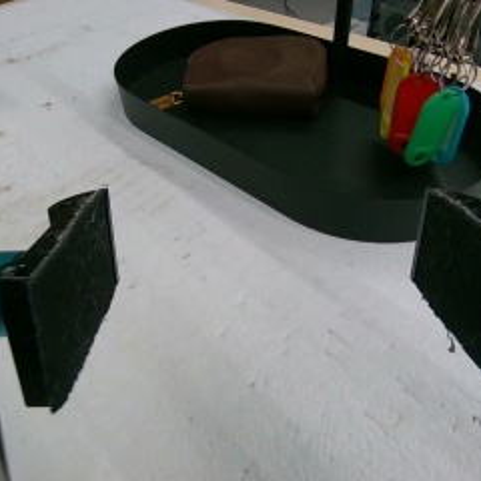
[request] Give me the width of the brown pouch, please. Answer in inches. Roughly is fine.
[reply] 4 in
[request] Estimate the camera's range to the brown pouch. Answer in inches. Roughly is fine.
[reply] 12 in
